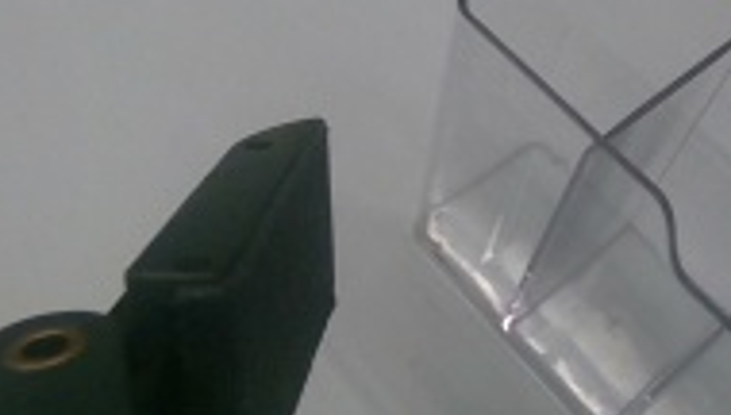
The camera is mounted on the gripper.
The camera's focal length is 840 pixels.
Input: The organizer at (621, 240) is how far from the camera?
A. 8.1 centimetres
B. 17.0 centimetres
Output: B. 17.0 centimetres
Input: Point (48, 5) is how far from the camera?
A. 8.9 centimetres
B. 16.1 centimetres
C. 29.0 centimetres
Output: C. 29.0 centimetres
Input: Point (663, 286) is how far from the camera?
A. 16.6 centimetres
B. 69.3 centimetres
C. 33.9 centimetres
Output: A. 16.6 centimetres
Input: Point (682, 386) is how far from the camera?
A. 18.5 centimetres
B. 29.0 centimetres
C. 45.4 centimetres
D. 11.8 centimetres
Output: A. 18.5 centimetres
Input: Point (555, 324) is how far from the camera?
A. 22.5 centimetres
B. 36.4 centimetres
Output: A. 22.5 centimetres
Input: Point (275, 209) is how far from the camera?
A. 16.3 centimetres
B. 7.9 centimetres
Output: B. 7.9 centimetres
